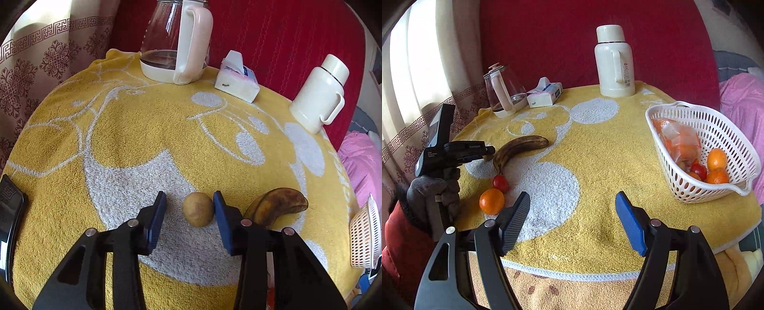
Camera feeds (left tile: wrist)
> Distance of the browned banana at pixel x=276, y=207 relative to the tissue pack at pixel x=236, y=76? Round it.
About 25 centimetres apart.
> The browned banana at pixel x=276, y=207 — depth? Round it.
About 11 centimetres from the camera.
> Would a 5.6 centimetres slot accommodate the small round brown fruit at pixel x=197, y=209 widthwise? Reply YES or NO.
YES.
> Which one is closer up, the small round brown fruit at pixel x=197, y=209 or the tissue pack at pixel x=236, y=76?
The small round brown fruit is nearer the lens.
